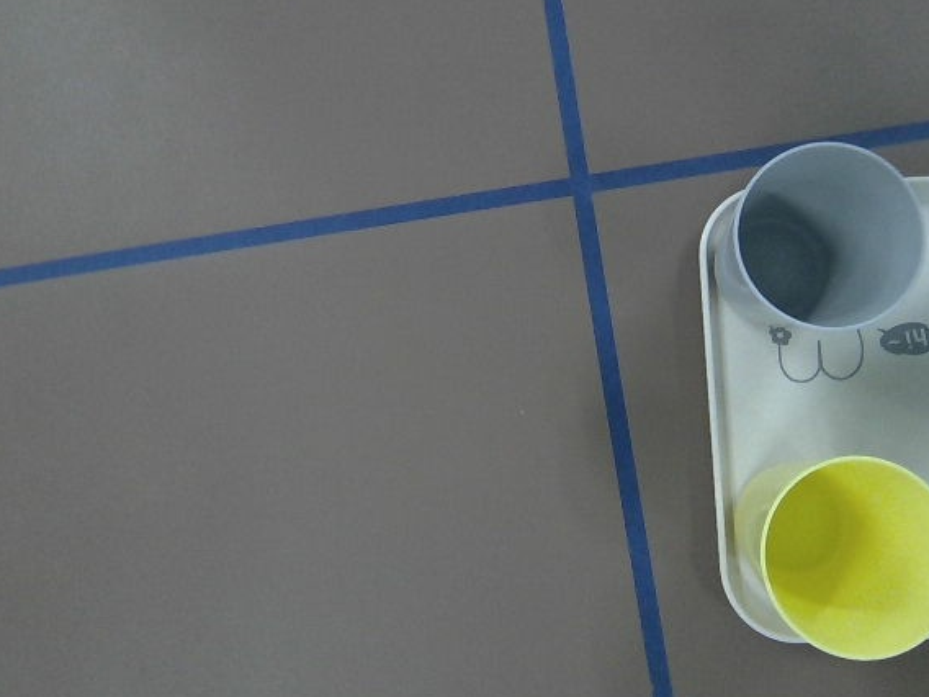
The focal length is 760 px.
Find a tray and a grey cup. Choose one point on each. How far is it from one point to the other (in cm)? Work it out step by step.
Tray: at (743, 414), depth ≈ 38.8 cm
Grey cup: at (828, 234), depth ≈ 37.0 cm
Gap in the image plane ≈ 9.7 cm
Depth gap = 38.8 − 37.0 = 1.8 cm
Straight-line distance = √(gap in the image plane² + depth gap²) = √(9.7² + 1.8²) = 9.9 cm
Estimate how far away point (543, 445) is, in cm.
39.6
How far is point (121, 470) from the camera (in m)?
0.410
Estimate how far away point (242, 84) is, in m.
0.430
